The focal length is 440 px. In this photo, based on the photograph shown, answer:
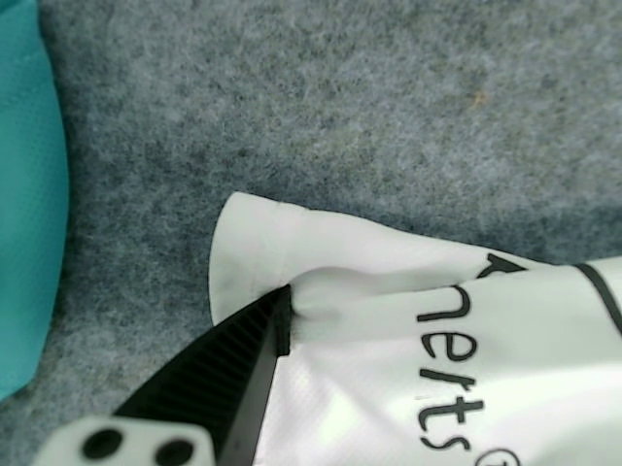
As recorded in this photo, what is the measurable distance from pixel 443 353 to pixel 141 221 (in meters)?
0.087

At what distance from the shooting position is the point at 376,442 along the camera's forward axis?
11.9cm

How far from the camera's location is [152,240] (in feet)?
0.391

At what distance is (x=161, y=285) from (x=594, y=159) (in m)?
0.117

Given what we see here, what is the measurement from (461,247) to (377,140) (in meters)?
0.036

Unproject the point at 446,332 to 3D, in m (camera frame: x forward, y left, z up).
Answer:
(0.114, -0.035, -0.025)

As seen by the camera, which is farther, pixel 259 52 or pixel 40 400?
pixel 40 400

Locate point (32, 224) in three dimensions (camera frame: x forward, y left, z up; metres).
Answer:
(0.106, 0.067, 0.002)

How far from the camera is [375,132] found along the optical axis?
0.359ft

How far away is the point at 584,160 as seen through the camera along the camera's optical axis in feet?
0.358

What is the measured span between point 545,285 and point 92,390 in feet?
0.422

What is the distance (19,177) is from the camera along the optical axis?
101 mm

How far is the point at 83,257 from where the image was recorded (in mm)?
122

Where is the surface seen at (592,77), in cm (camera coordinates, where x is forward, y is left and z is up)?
(10.5, -6.7, 3.7)

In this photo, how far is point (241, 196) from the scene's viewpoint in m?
0.114

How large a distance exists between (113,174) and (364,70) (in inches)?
2.75

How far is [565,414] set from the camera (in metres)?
0.110

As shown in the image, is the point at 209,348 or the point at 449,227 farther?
the point at 449,227

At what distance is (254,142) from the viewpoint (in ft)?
0.366

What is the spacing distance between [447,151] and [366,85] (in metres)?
0.026

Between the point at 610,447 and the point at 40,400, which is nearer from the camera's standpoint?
the point at 610,447
